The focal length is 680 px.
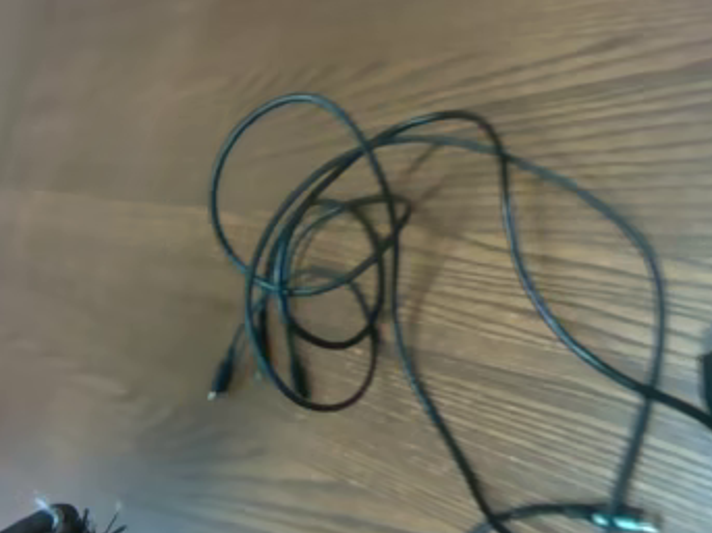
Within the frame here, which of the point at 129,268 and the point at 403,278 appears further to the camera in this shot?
the point at 129,268

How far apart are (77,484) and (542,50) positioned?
52.9 cm

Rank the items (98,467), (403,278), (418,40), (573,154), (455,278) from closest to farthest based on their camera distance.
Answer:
(573,154) < (455,278) < (403,278) < (418,40) < (98,467)

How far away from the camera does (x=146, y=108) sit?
28.05 inches

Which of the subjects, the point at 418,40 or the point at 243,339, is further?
the point at 243,339

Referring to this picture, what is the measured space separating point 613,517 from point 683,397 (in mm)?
64

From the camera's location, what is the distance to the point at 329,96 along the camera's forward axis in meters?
0.52

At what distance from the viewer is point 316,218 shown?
49.3cm

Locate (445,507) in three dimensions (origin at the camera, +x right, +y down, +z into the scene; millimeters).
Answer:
(49, 132, 360)

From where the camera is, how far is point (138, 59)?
75.6 centimetres

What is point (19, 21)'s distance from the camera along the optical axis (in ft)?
3.16

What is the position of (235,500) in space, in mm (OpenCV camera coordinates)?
(-82, 164, 476)

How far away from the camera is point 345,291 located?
0.46 metres

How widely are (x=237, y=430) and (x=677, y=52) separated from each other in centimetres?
37.4

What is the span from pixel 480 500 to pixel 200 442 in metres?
0.25

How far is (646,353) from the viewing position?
0.31 m

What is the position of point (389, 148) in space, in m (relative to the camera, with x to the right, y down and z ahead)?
(0.024, -0.080, 0.462)

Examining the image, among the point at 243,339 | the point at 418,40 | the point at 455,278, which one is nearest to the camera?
the point at 455,278

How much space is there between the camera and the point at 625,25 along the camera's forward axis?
0.36 meters

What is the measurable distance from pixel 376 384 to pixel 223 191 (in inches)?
9.69

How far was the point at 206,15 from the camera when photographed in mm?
680

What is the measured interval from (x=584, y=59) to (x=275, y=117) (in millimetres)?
267

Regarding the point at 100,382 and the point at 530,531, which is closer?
the point at 530,531
